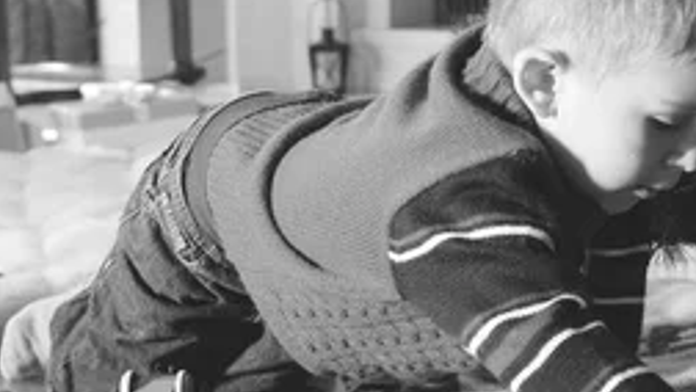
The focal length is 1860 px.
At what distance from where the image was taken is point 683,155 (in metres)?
1.10

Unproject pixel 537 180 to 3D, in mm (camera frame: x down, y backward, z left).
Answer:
(-9, -1082, -110)

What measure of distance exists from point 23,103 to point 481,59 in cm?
223

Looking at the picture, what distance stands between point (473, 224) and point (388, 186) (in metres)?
0.09

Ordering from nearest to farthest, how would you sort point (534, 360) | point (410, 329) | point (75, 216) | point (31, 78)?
point (534, 360), point (410, 329), point (75, 216), point (31, 78)

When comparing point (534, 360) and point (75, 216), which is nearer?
point (534, 360)

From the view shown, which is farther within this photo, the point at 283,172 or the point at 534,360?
the point at 283,172

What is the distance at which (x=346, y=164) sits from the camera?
120cm

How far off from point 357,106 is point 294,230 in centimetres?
15

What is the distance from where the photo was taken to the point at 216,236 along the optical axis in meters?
1.38

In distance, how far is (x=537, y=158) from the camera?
3.56 feet

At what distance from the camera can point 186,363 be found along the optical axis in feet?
4.79

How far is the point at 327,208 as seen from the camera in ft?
3.98

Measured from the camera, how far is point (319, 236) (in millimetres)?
1230

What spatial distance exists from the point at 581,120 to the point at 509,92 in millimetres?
64

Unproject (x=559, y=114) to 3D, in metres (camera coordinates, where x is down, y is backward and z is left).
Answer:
(-0.05, -1.10, -0.13)

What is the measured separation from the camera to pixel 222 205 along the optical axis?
4.43 ft

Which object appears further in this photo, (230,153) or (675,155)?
(230,153)

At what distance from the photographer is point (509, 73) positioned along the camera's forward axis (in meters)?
1.13

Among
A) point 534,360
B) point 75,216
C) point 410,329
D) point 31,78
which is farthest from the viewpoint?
point 31,78

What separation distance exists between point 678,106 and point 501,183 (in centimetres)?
11

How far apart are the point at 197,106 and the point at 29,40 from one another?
1.13 meters

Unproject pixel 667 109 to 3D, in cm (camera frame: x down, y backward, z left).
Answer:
(-5, -104, -18)
